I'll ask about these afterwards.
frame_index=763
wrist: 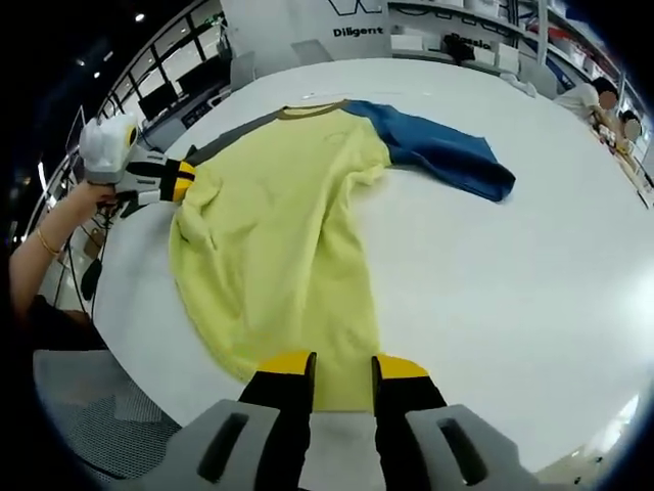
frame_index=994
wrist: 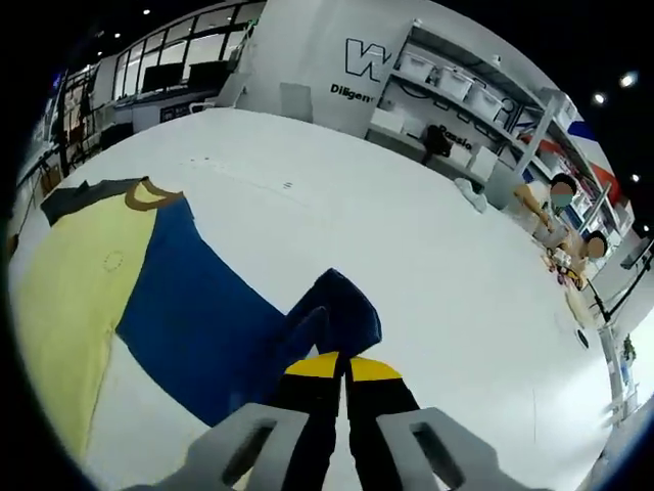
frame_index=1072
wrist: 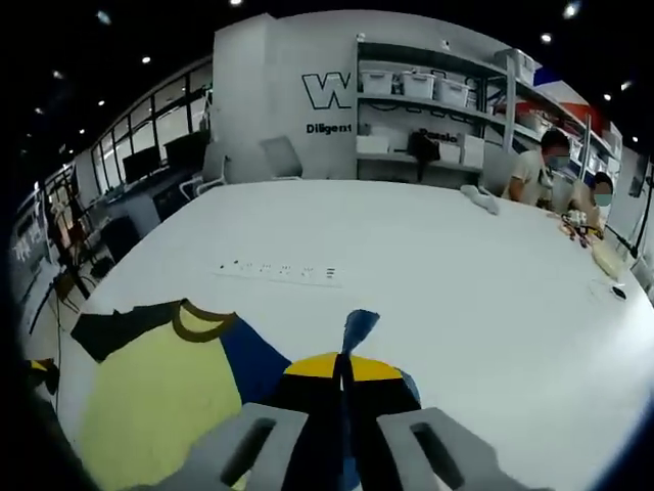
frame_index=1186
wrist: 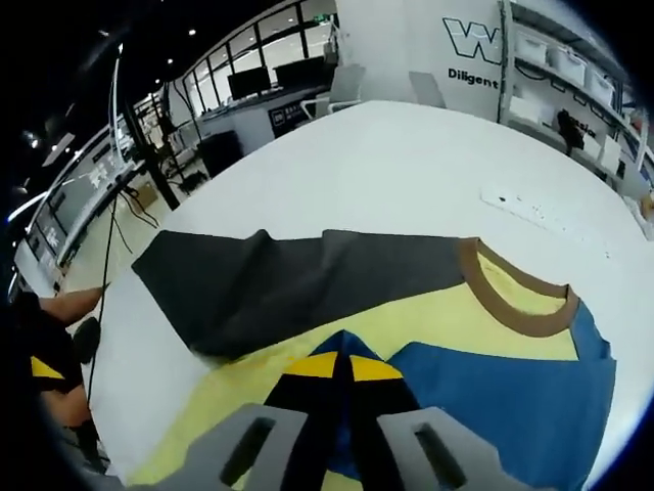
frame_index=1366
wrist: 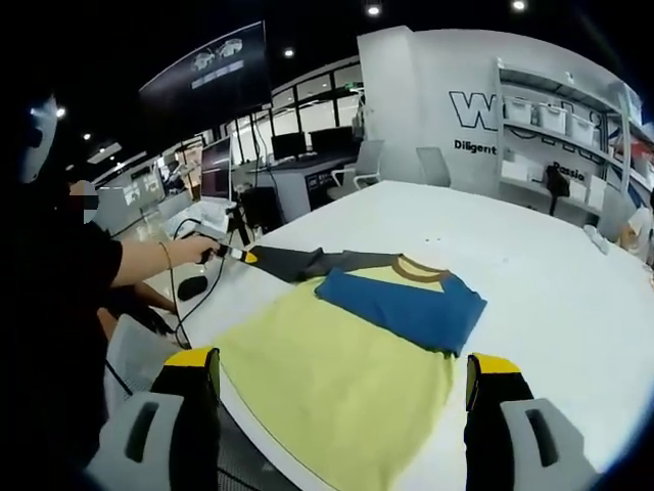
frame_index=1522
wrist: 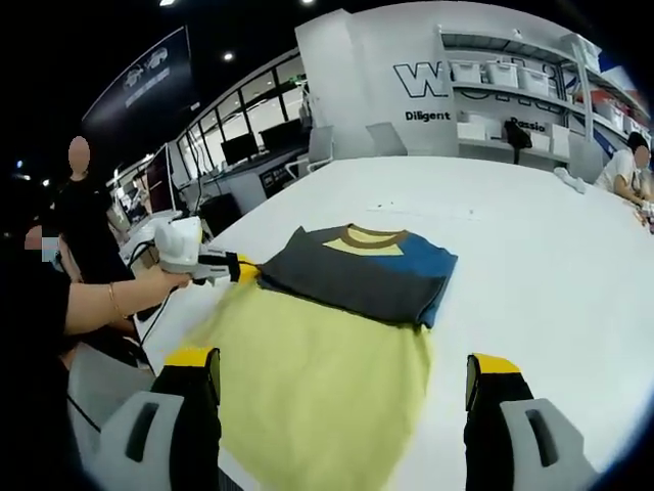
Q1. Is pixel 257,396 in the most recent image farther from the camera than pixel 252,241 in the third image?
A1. no

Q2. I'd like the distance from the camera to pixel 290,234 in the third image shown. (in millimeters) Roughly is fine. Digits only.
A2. 499

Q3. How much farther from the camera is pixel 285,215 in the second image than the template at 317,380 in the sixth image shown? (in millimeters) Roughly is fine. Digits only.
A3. 83

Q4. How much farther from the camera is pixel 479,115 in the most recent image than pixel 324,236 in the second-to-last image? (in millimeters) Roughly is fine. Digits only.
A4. 956

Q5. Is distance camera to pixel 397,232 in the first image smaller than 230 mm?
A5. yes

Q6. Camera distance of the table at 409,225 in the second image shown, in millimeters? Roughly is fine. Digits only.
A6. 375

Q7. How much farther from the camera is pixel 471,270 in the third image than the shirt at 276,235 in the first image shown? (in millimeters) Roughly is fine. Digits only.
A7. 202

